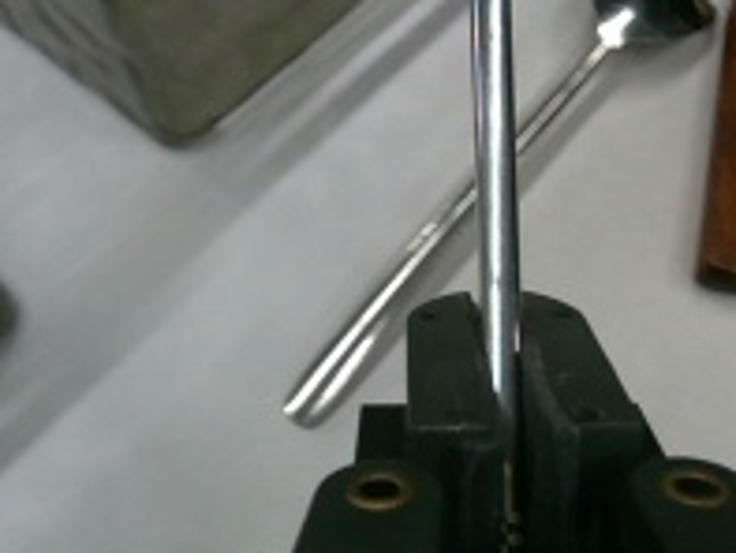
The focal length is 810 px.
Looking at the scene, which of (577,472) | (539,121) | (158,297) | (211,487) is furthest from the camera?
(539,121)

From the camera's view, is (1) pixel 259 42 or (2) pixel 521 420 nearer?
(2) pixel 521 420

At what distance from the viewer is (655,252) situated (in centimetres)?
20.5

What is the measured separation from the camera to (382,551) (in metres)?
0.06

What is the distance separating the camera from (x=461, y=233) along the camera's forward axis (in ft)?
0.69

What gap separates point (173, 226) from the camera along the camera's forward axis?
21.3 cm

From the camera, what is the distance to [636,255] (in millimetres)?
205

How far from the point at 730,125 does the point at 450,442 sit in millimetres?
170

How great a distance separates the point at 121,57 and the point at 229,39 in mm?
27

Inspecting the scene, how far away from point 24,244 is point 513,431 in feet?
0.53

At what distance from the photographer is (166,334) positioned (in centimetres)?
19.8

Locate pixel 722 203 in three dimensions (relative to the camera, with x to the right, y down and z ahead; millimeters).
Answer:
(90, -18, 199)

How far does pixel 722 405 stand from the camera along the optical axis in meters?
0.18

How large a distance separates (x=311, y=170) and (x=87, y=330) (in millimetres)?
70

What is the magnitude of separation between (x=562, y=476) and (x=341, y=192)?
0.485 feet

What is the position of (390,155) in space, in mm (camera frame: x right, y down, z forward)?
(6, -33, 222)

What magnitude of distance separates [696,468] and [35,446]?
0.16 meters

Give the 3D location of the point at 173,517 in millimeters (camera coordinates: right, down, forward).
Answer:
(-42, 52, 177)

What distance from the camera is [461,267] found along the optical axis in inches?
8.06

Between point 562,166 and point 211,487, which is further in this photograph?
point 562,166

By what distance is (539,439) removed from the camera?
0.08 m

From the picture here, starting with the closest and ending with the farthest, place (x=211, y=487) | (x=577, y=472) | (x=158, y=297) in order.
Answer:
(x=577, y=472) → (x=211, y=487) → (x=158, y=297)

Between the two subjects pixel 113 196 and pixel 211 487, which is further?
pixel 113 196
